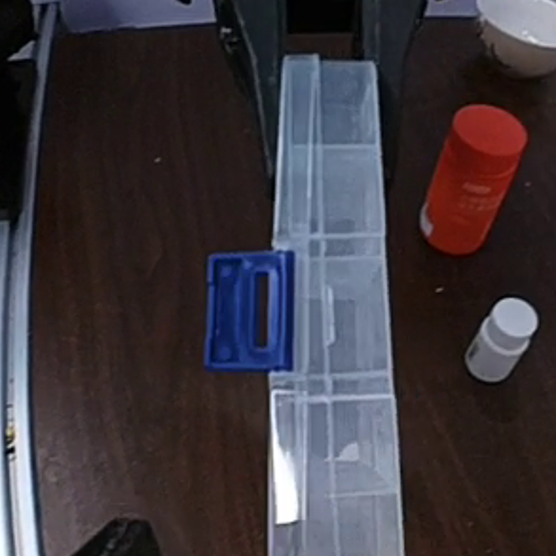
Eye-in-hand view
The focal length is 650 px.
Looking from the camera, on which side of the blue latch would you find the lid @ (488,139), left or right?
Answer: right
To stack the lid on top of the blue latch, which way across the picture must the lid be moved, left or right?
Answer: left
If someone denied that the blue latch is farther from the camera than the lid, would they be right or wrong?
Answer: right
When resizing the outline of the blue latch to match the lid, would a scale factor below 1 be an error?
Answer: yes
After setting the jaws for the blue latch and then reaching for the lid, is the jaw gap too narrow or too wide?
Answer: too narrow
